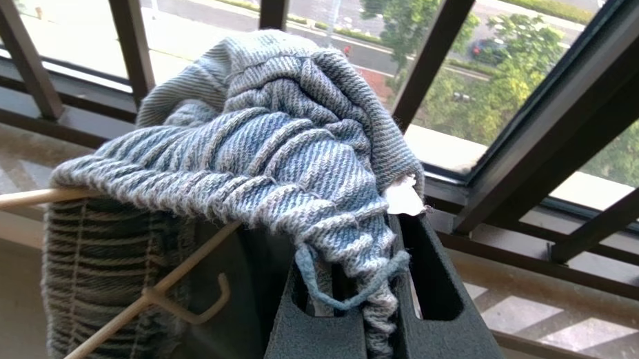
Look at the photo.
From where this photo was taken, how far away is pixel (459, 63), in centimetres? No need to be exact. About 41 centimetres.
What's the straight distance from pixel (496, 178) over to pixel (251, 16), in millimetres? About 295 millimetres.
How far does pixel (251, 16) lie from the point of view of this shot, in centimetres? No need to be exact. About 40 centimetres.
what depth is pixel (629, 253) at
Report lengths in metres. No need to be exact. About 0.56 metres.
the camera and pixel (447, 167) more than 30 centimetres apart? Yes.
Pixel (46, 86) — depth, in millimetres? About 503 millimetres.
